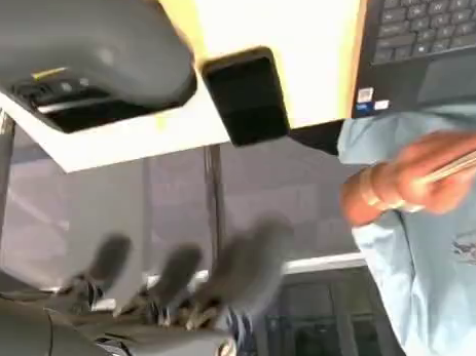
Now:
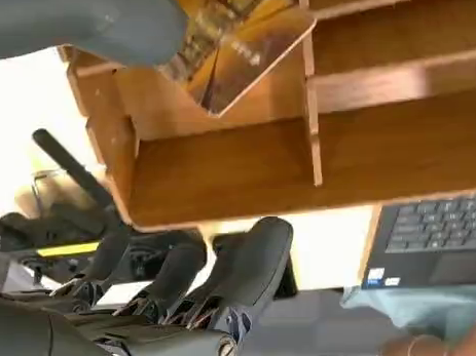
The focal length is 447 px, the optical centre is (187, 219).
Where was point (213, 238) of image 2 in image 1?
[203, 65]
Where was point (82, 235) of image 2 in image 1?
hidden
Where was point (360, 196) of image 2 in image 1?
out of view
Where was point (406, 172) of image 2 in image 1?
out of view
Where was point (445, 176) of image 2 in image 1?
out of view
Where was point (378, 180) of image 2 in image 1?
out of view
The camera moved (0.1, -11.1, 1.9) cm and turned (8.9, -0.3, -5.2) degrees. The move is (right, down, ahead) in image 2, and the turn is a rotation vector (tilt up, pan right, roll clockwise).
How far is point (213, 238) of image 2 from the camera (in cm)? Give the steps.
Same point in image 1: (203, 65)
Lens distortion: small
Without the rotation = (203, 65) rotated by (-8.9, 0.3, 5.2) degrees = (215, 141)
Parallax in y = 141 − 238 = -97 px
Pixels from centre = 141 − 219 = -78 px
Depth = (focal length × move down − pixels from centre × move ahead) ÷ parallax = (447 × (-11.1) − (-78) × 1.9) ÷ (-97) = (-4961.7 − (-148.2)) ÷ (-97) = -4813.5 ÷ (-97) = 49.6 cm
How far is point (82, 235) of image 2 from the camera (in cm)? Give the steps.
Same point in image 1: hidden, so can't triangulate
Estimated depth ≈ 39.8 cm
